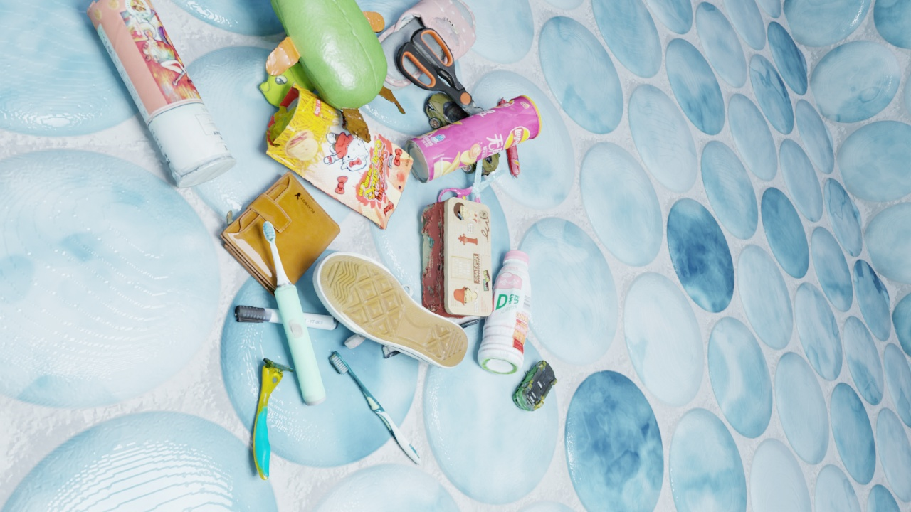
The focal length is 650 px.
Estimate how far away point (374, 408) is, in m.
0.829
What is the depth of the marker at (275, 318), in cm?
79.2
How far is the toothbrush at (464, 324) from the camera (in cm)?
92.9
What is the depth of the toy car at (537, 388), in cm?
101.6
